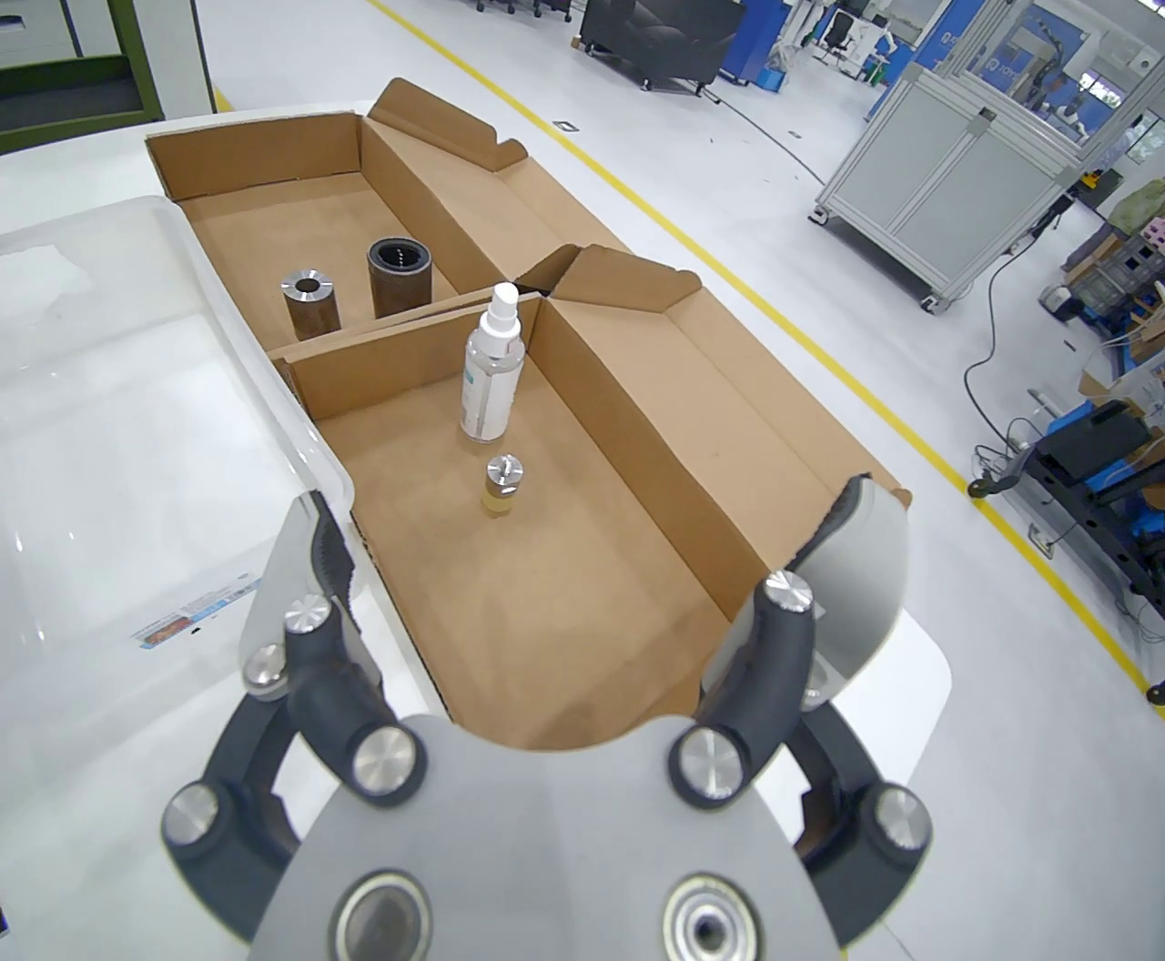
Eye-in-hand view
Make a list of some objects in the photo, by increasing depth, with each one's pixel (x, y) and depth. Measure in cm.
1. white spray bottle: [495, 351], 29.0 cm
2. small metal cylinder: [504, 472], 30.6 cm
3. open brown cardboard box: [572, 578], 33.1 cm
4. small metal cylinder: [309, 296], 34.4 cm
5. small metal cylinder: [400, 268], 35.4 cm
6. open brown cardboard box: [268, 200], 45.7 cm
7. black leather sofa: [690, 40], 297.0 cm

